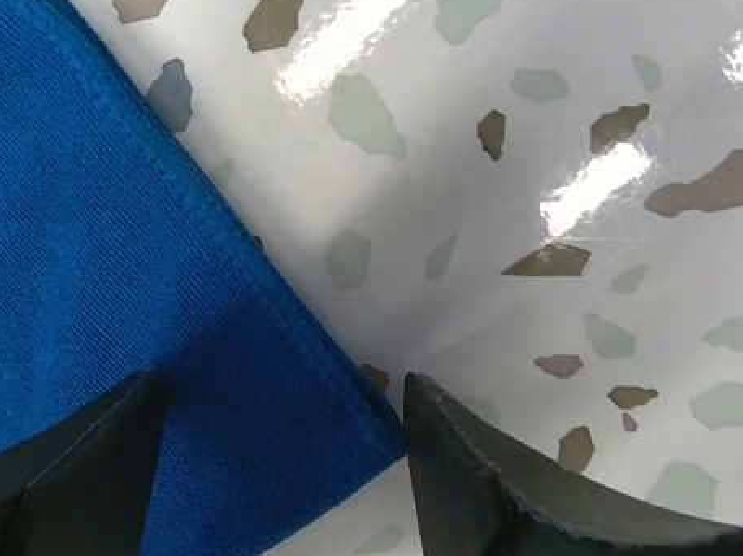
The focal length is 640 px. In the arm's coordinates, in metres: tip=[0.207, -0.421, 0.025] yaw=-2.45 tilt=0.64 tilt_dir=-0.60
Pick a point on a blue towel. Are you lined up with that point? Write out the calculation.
Blue towel: pixel (7, 243)
Where the gripper would land, going straight down: (281, 384)
Error right in the picture ≈ -0.065 m
Error up in the picture ≈ 0.032 m
Picture right, in the arm's axes = (cos(yaw), sin(yaw)) = (cos(-2.45), sin(-2.45)) = (-0.770, -0.638)
Picture up, in the arm's axes = (-sin(yaw), cos(yaw)) = (0.638, -0.770)
Move = error right * picture right + error up * picture up = -0.065 * (-0.770, -0.638) + 0.032 * (0.638, -0.770) = (0.070, 0.017) m
Goal = tip + move = (0.207, -0.421) + (0.070, 0.017) = (0.277, -0.404) m
Distance to move = sqrt(0.070^2 + 0.017^2) = 0.072 m
Lined up (within 0.02 m)? 0.072 >= 0.02, so no
